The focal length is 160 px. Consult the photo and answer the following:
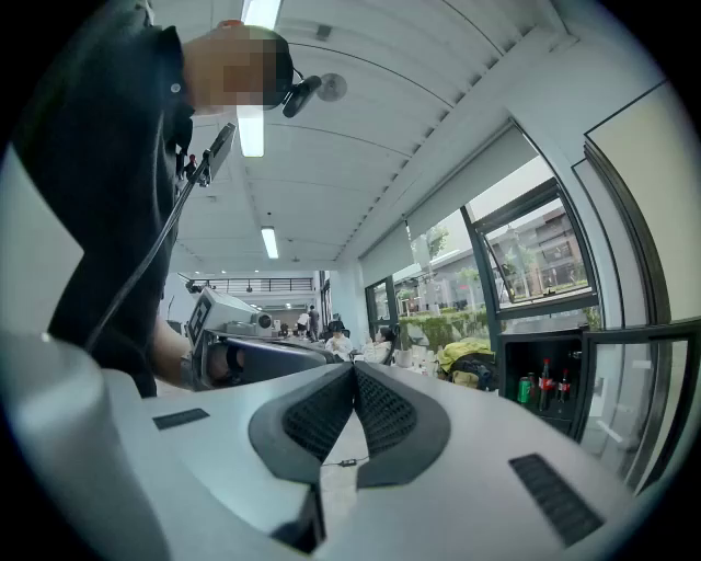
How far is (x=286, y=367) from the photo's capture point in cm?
12.4

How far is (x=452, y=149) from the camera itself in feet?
3.975

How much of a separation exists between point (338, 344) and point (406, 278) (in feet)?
5.145

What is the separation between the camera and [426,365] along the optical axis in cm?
160.2

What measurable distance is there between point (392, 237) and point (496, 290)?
1.699m

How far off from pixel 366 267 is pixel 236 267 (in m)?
3.082

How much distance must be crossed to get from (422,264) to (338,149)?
68.13 inches

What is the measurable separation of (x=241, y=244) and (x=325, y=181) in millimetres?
2255

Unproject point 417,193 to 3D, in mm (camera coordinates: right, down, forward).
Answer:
(799, -1069, 1850)

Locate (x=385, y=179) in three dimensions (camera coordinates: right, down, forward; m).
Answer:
(0.407, -1.300, 1.940)

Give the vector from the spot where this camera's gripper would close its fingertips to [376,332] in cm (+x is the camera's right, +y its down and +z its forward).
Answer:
(46.1, 102.4, 311.7)

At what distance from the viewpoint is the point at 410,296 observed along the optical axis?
7.922 ft

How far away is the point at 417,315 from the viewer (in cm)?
228.5

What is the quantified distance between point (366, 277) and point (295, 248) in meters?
1.710

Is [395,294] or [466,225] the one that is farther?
[395,294]

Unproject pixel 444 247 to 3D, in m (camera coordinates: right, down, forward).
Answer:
(1.069, -0.379, 1.796)

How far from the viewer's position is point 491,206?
120.0cm

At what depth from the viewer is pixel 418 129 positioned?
4.152 feet

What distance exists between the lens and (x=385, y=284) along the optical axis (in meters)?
2.909

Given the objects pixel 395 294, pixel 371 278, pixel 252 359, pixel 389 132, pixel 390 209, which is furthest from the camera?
pixel 371 278

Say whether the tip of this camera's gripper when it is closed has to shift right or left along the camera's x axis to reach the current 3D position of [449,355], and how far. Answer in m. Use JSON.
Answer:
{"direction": "right", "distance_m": 0.962}

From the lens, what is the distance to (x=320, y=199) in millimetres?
2204

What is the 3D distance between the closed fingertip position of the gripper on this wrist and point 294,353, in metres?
0.048

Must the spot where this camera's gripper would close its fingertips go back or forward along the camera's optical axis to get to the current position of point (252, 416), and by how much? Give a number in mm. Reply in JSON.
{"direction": "back", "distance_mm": 62}

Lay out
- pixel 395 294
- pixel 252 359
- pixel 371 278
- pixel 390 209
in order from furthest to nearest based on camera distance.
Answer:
pixel 371 278
pixel 395 294
pixel 390 209
pixel 252 359

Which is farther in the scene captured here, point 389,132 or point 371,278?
point 371,278
